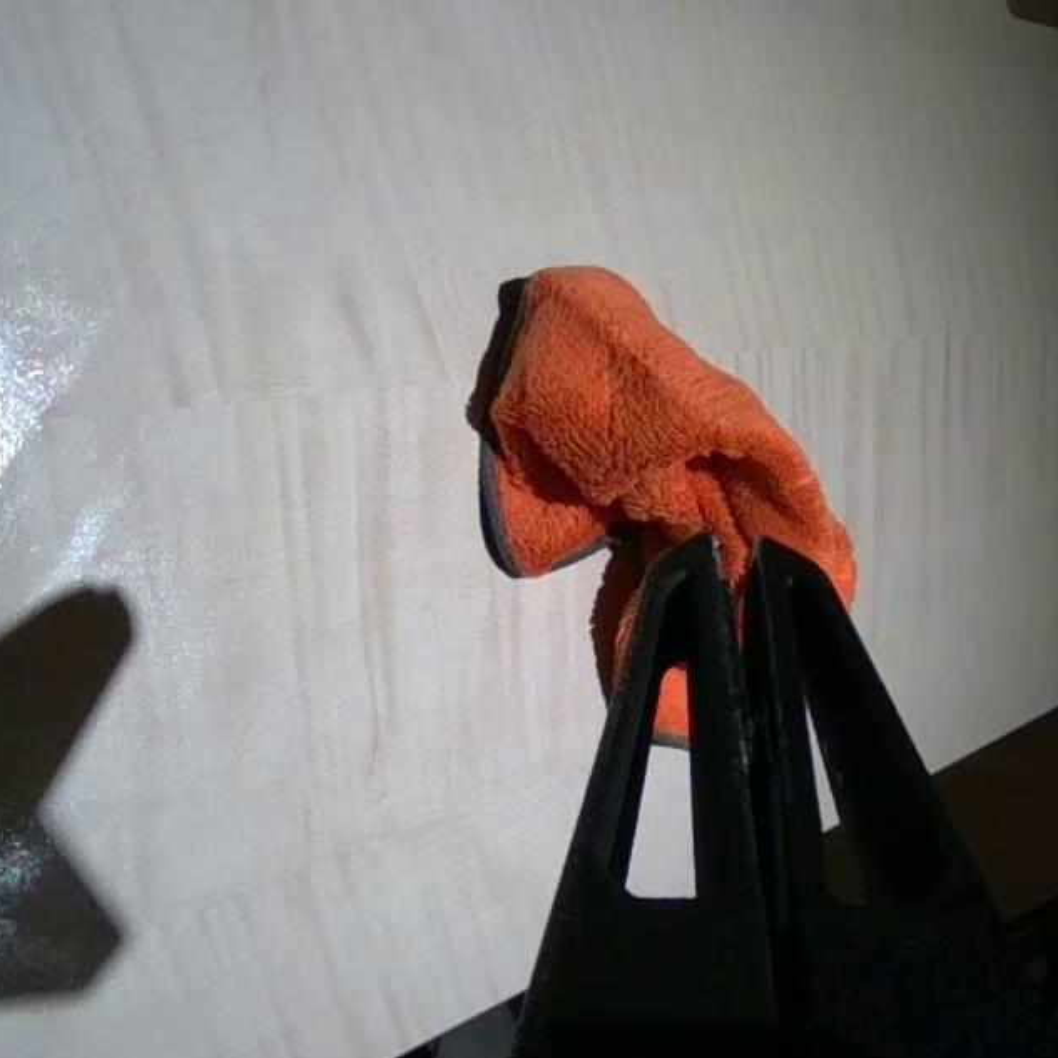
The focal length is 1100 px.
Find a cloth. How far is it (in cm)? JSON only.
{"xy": [634, 418], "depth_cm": 30.7}
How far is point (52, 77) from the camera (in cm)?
25.7
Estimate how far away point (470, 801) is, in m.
0.345
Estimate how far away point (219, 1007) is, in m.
0.294
